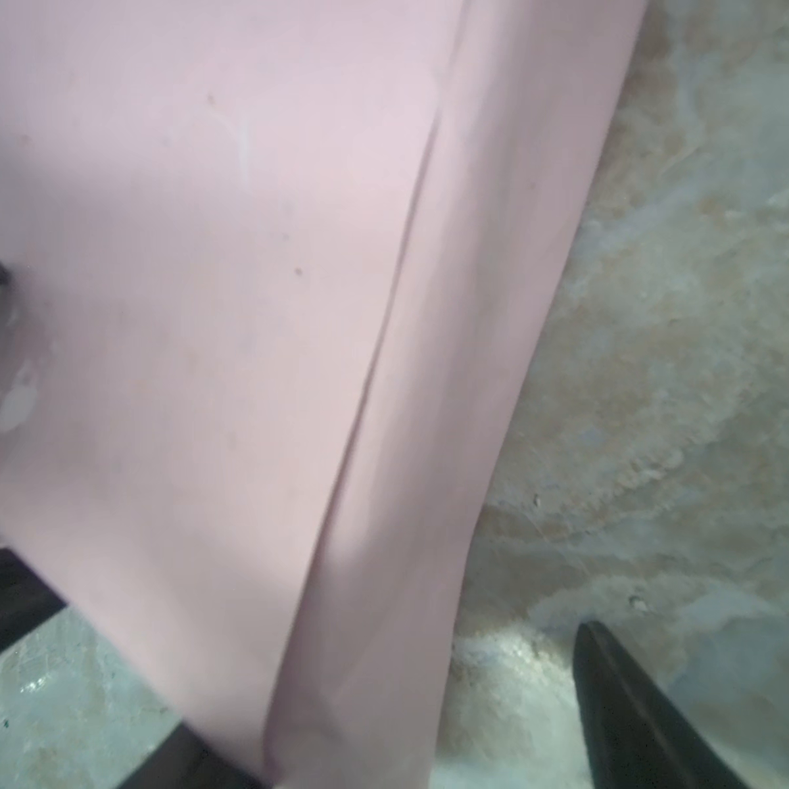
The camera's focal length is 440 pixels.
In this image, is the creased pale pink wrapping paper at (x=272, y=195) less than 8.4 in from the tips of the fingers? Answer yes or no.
yes
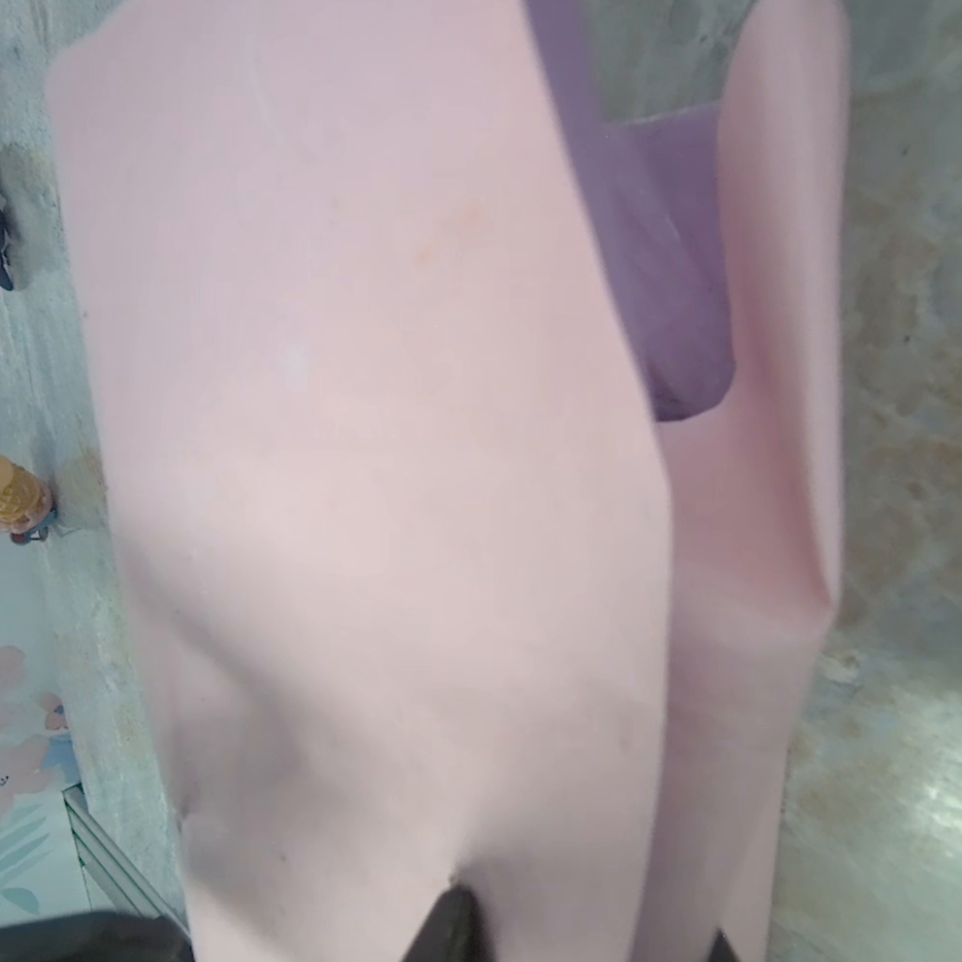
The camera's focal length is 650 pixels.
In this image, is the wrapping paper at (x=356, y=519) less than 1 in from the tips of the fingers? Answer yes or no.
no
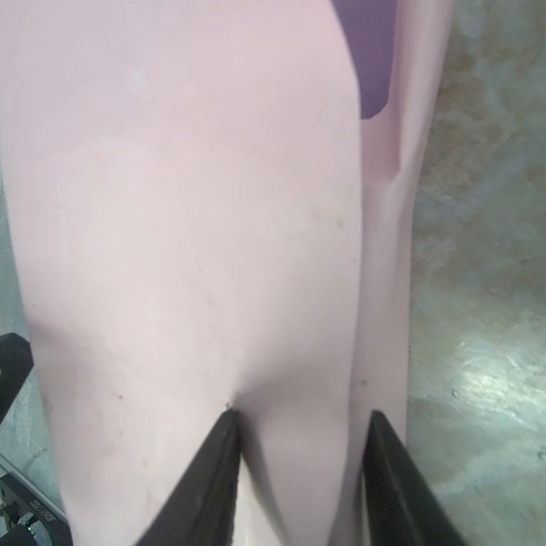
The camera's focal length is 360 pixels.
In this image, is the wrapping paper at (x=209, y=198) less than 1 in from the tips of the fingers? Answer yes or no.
no
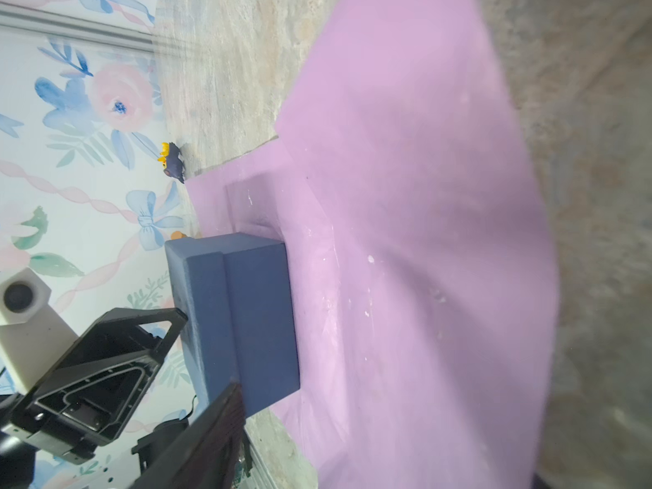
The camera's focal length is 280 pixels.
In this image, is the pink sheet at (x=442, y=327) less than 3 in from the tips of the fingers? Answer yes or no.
yes
